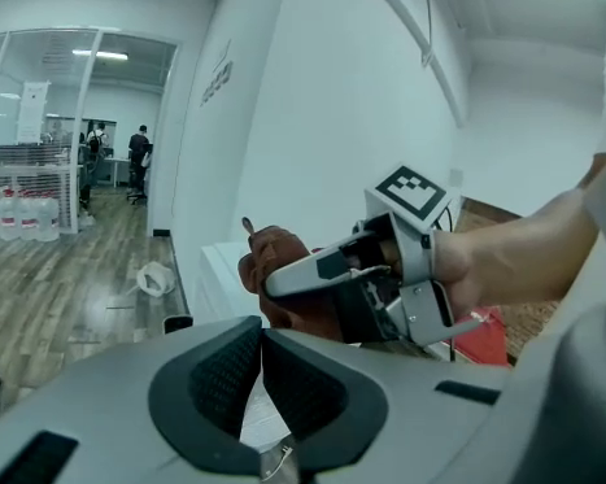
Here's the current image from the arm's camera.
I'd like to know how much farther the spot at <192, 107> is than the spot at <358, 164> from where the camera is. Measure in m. 0.66 m
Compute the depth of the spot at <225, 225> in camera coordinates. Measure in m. 0.60 m
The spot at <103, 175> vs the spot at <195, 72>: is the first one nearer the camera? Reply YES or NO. NO
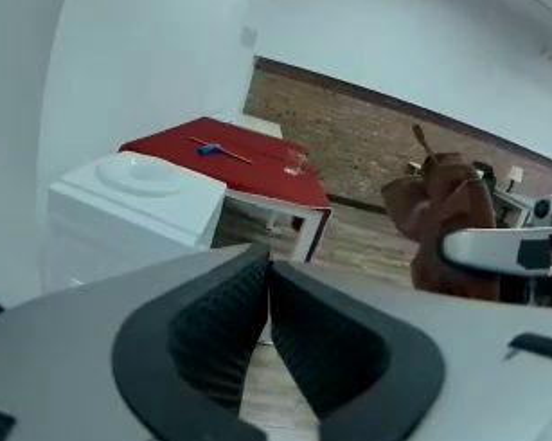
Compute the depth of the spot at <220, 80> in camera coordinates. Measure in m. 1.99 m
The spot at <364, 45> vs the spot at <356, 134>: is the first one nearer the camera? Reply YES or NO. YES
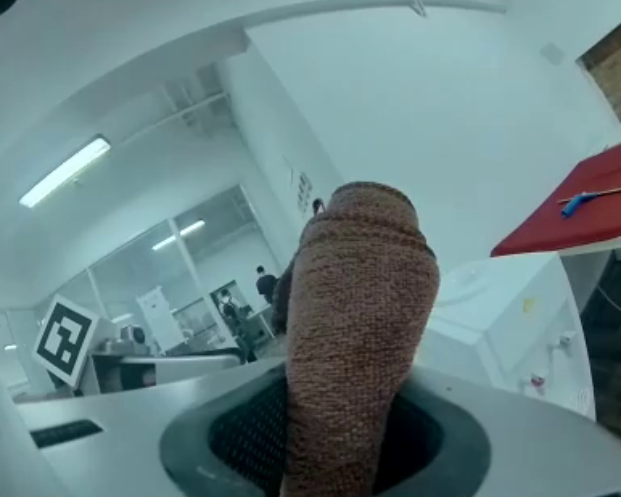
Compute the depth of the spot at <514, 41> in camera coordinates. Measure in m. 1.10 m
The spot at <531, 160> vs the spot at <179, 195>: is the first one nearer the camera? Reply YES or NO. YES
